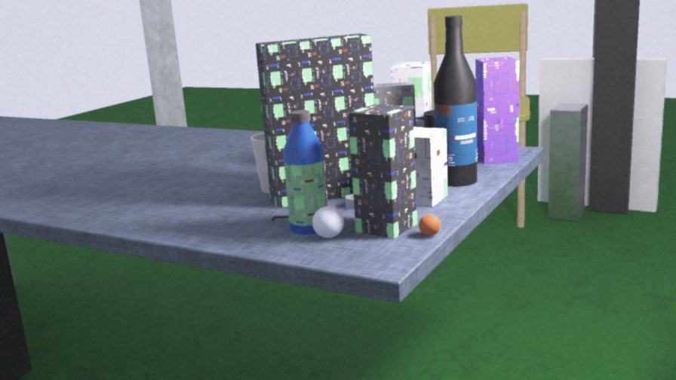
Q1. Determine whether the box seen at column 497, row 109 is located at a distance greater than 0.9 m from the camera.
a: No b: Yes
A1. b

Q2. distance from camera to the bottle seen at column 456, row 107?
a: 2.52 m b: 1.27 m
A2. b

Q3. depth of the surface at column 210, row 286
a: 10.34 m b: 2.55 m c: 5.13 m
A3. b

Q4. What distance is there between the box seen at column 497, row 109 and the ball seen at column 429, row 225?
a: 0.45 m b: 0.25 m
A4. a

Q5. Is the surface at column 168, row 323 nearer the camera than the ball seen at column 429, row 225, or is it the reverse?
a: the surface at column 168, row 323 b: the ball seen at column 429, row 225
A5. b

